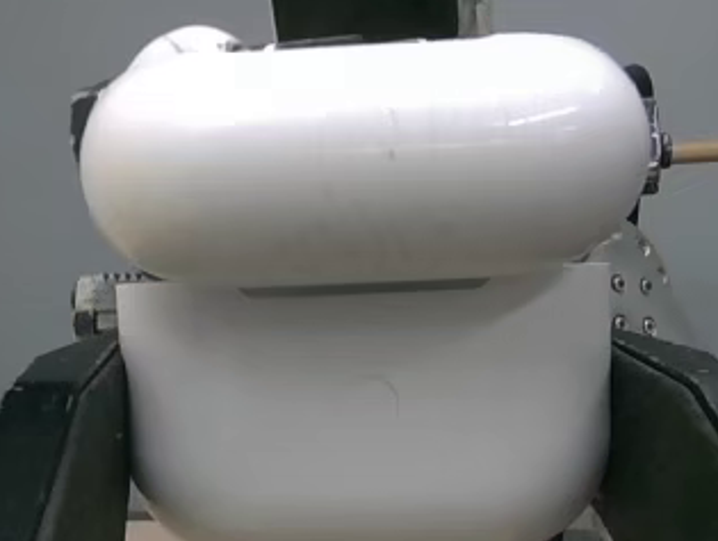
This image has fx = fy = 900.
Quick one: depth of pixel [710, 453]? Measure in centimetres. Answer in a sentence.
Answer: The depth is 7.4 cm.
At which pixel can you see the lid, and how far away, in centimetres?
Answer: [363, 156], 7.4 cm
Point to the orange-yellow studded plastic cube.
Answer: No orange-yellow studded plastic cube in view, so I can't say.
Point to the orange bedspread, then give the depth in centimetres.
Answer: The camera can't see the orange bedspread from here.
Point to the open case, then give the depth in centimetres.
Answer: [368, 416], 8.8 cm
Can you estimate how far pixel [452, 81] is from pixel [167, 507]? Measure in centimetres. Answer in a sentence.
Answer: The distance is about 5.0 cm.
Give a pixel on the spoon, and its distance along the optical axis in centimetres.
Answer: No spoon in view, so I can't say.
